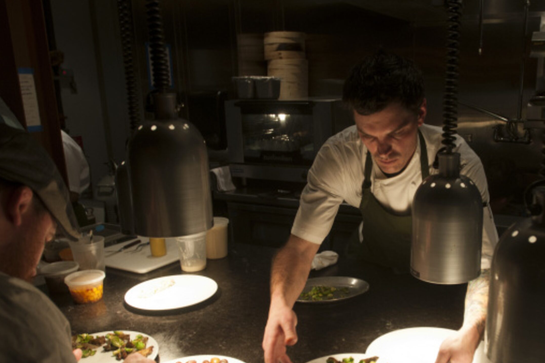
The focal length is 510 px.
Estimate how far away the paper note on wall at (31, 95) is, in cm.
294.1
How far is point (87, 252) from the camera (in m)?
2.326
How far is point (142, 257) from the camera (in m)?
2.551
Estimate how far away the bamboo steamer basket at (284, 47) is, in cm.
450.8
